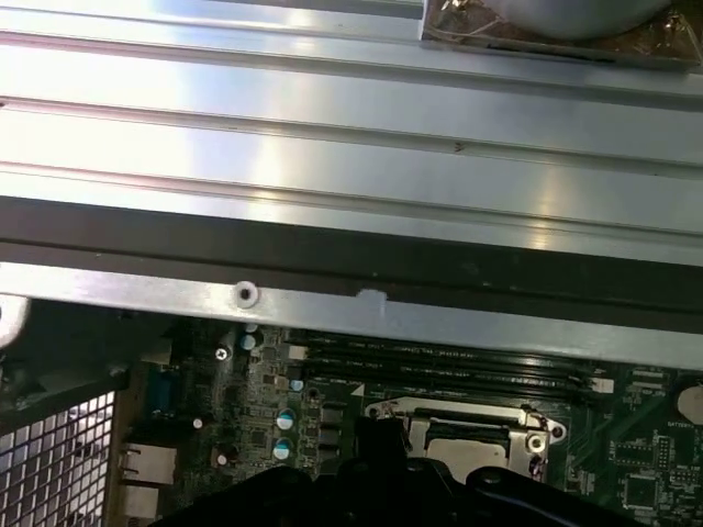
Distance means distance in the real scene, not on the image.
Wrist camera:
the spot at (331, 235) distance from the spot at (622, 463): 0.227 m.
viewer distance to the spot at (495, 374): 0.222 m.
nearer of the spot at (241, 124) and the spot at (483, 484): The spot at (483, 484).
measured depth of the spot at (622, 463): 0.220 m.
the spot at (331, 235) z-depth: 0.078 m.
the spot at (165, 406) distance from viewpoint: 0.221 m.
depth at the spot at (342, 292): 0.079 m.
